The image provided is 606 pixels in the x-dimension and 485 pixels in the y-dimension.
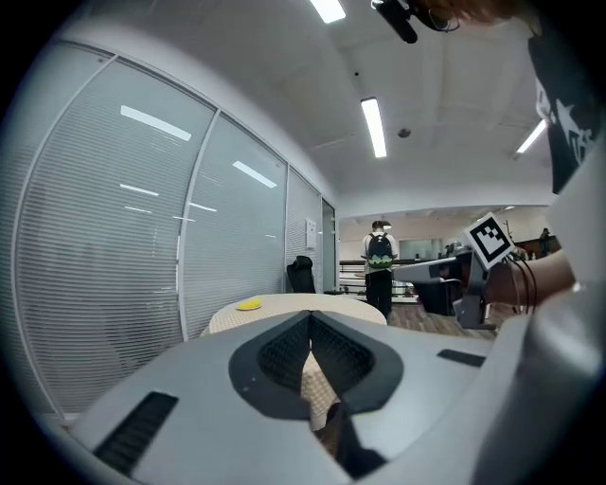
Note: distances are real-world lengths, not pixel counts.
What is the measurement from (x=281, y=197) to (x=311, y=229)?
83.3cm

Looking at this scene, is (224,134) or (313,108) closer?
(224,134)

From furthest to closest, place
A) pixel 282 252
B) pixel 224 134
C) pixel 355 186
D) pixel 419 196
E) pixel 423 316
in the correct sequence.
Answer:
pixel 355 186 > pixel 419 196 > pixel 423 316 > pixel 282 252 > pixel 224 134

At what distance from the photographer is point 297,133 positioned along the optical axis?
6.977ft

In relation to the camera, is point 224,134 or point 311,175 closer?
point 224,134

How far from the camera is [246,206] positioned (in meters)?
1.26

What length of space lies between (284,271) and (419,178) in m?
3.67

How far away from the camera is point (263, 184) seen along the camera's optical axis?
57.30 inches

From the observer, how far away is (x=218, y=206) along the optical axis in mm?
1012

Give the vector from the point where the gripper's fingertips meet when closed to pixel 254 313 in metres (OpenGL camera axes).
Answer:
(-0.317, -0.380, -0.680)

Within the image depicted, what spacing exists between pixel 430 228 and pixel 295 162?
4.80m

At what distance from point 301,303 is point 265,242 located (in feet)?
2.41

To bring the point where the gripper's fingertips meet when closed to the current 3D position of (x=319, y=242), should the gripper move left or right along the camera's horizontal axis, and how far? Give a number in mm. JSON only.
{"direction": "right", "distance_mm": 255}

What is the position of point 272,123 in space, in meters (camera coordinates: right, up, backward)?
(-0.438, 1.574, -1.559)

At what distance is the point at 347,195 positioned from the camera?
3613mm

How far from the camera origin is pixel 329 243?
329.1cm

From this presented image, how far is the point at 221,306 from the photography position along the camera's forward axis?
97.3cm

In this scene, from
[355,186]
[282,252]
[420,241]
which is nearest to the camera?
[282,252]

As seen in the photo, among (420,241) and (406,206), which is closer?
(406,206)

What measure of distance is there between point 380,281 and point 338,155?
3002mm

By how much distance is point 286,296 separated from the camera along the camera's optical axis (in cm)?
122.4

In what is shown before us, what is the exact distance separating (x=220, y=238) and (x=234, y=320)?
2.115 ft

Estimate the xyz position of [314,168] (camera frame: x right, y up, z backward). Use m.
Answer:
(0.189, 1.444, -2.614)

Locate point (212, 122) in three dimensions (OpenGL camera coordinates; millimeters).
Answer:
(-795, 1025, -885)

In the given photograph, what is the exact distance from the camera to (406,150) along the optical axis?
2632 mm

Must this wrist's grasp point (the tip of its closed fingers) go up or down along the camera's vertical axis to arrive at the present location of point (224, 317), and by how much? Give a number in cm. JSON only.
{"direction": "down", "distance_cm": 36.8}

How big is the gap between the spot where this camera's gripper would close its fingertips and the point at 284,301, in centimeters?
105.4
